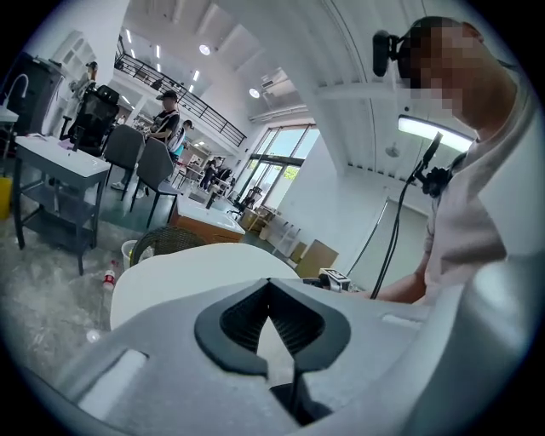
### please estimate depth for pixel (303, 161)
Give it in m.
Around 4.0 m

### Find the depth of pixel (227, 236). Give it in m.
Around 1.1 m

### So how far away from us is pixel (319, 157) in this picture? Give it in m.
Around 3.3 m

### How far off is pixel (366, 227) from pixel (272, 111)? Give it in m.
Around 6.0 m

### Estimate how far from the lens pixel (214, 168) is. Give it in m.
Around 4.7 m

